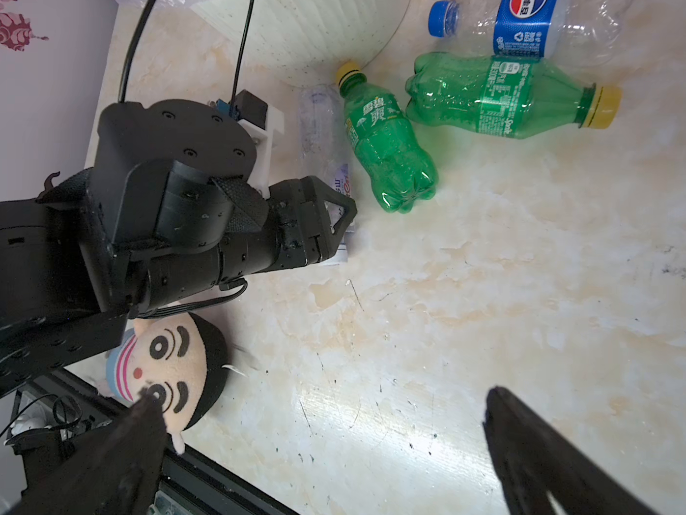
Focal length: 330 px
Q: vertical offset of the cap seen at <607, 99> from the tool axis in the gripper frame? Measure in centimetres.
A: 5.1 centimetres up
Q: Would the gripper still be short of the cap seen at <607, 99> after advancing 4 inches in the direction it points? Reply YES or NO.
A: YES
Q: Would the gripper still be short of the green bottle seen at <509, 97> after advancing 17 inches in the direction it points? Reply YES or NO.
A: NO
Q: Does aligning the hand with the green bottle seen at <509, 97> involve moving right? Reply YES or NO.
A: YES
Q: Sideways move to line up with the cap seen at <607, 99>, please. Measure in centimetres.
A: 21.5 centimetres right
